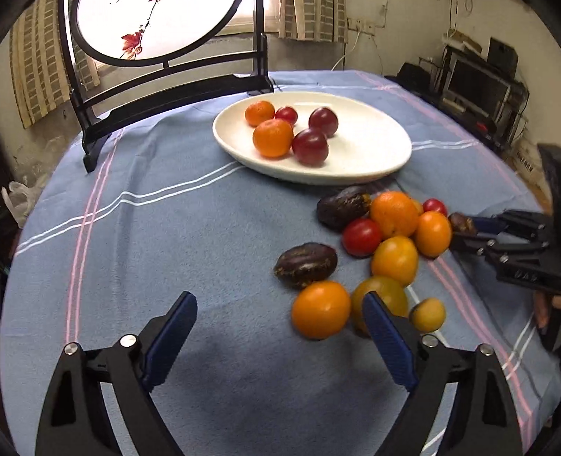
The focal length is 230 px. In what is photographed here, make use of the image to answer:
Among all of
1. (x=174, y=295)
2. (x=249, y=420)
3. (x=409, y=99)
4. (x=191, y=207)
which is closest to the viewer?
(x=249, y=420)

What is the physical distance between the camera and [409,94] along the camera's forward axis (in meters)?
0.49

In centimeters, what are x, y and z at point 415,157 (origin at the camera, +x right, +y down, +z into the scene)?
(19.5, -10.3, 27.5)

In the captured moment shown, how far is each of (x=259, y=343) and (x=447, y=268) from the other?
6.89 inches

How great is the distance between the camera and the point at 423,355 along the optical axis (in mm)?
59

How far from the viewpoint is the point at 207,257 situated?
0.558 feet

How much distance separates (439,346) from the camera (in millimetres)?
59

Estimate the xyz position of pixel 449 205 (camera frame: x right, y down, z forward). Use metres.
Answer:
(0.201, -0.029, 0.214)

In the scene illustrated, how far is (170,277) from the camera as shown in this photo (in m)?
0.16

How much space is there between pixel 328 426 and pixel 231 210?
187 millimetres

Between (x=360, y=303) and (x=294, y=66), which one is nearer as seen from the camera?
(x=360, y=303)

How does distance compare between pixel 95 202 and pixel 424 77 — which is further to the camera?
pixel 424 77

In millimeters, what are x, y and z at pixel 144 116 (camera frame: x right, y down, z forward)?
(-243, -202, 318)

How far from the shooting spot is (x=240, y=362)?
122 millimetres

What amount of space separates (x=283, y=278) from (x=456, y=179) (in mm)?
291

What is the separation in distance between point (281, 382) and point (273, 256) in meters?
0.09

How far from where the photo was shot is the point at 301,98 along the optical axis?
13.43 inches

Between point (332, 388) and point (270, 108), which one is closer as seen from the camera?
point (332, 388)

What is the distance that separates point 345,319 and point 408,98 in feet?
2.00

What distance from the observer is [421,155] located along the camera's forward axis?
0.28m

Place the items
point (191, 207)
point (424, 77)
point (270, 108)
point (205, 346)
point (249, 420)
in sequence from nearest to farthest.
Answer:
point (249, 420) < point (205, 346) < point (191, 207) < point (270, 108) < point (424, 77)

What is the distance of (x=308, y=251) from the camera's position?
0.15 m

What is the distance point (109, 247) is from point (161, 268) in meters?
0.07
